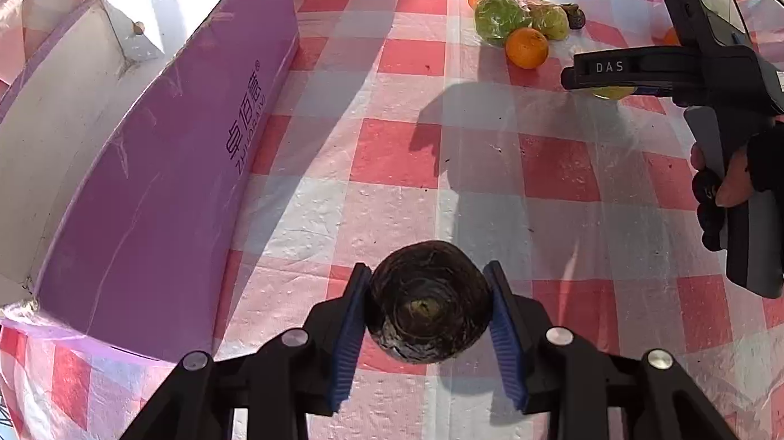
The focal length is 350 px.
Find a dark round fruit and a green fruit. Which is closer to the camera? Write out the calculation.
Dark round fruit: pixel (428, 303), depth ≈ 10.3 cm
Green fruit: pixel (500, 13), depth ≈ 28.4 cm
Depths: 10.3 < 28.4
Closer to the camera: dark round fruit
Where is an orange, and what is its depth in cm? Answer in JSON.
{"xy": [525, 45], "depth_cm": 27.0}
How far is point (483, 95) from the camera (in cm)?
26.9
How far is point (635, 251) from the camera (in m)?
0.200
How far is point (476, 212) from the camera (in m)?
0.210
